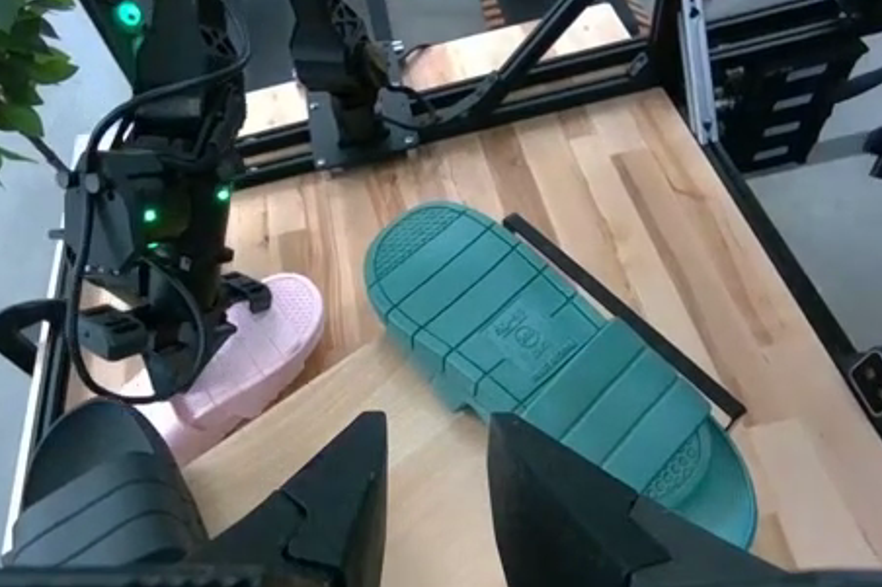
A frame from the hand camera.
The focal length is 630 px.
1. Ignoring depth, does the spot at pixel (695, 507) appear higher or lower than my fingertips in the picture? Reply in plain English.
In the picture, the spot at pixel (695, 507) appears lower than the fingertips.
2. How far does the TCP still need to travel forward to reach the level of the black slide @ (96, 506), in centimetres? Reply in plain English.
Along the gripper's pointing direction, the black slide @ (96, 506) lies ahead of the fingertips by 18.5 cm.
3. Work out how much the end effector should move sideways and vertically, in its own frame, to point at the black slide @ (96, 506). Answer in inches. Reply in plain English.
The sideways and vertical offset from the gripper's axis to the black slide @ (96, 506) is 6.6 in to the left and 5.7 in down.
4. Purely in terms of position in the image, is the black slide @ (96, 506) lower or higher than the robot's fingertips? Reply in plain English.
The black slide @ (96, 506) is lower in the image.
